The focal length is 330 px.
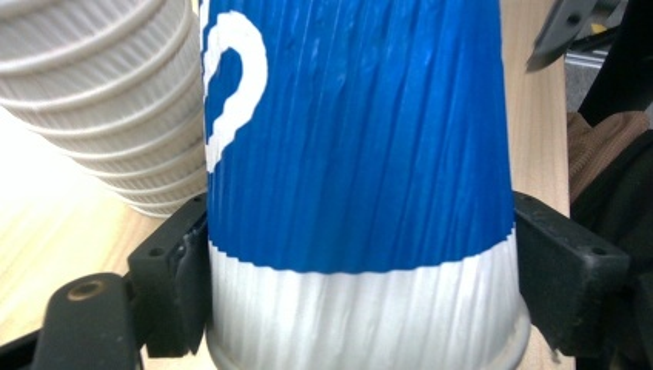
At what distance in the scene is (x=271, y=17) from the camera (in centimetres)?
4.4

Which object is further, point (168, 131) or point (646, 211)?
point (646, 211)

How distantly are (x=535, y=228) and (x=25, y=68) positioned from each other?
0.133m

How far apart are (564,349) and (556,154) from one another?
0.557ft

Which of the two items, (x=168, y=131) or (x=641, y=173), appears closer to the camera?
(x=168, y=131)

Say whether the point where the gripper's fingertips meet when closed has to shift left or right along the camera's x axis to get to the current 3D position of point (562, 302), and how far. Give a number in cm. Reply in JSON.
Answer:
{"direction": "right", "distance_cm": 3.5}

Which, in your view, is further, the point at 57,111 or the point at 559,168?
the point at 559,168

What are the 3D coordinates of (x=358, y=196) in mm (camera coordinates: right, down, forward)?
(5, 2, 47)

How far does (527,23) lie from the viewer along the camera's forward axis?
10.04 inches

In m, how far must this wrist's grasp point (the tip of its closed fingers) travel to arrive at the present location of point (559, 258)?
0.060

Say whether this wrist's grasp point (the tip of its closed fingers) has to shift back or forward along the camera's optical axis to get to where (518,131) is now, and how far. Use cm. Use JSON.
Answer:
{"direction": "forward", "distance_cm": 9.3}

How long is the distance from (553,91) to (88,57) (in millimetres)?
256

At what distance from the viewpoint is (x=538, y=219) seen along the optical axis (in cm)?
7.2

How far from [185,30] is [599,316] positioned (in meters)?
0.140

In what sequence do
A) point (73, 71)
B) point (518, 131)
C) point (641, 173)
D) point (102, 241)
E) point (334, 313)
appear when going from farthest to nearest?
point (641, 173) → point (518, 131) → point (102, 241) → point (73, 71) → point (334, 313)

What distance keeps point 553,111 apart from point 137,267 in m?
0.245

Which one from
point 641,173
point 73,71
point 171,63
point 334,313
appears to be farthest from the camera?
point 641,173

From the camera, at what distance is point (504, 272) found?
0.187 feet

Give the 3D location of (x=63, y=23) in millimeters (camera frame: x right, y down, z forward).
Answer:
(-67, -41, 85)

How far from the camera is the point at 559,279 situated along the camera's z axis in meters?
0.064

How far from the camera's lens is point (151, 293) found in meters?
0.065

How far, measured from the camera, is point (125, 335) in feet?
0.165

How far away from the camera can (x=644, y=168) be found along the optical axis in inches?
8.96

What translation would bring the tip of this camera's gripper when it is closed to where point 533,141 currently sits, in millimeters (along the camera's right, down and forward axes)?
(117, -33, 90)

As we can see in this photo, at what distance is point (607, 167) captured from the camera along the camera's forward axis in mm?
242

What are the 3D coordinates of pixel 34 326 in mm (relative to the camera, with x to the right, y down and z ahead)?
(-137, 67, 156)

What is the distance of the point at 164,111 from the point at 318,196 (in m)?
0.099
